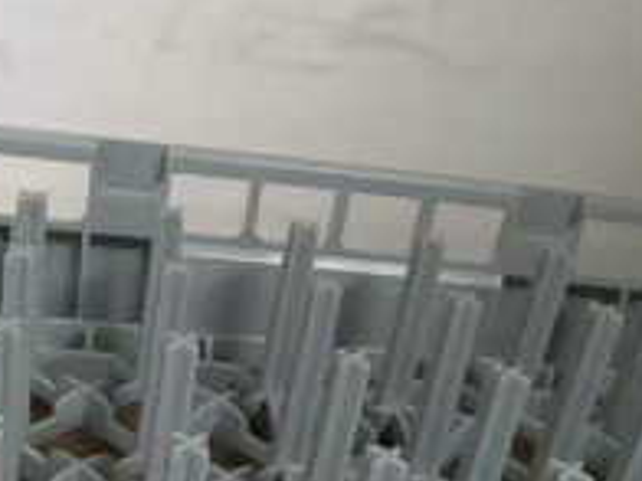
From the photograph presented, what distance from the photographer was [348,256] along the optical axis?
498mm

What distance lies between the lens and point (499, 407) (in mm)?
365

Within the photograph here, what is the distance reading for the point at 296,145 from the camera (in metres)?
0.617

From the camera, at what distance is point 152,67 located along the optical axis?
0.590 meters

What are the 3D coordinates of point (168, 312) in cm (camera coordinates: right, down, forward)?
(-6.3, 3.0, 42.9)

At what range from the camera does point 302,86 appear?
1.988ft

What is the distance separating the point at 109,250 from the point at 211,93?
0.152m

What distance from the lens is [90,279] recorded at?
1.573ft

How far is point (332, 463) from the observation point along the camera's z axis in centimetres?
35.2

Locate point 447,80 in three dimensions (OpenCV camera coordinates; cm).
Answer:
(6.8, -8.7, 61.5)

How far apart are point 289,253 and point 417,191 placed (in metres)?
0.067

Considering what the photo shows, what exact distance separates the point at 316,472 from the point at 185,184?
199 mm

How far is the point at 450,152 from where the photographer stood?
2.071ft

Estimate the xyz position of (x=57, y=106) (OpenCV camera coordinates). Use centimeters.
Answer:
(-14.8, -7.4, 59.1)

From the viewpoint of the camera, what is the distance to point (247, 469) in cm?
40.3

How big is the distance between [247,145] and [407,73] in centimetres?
9.7
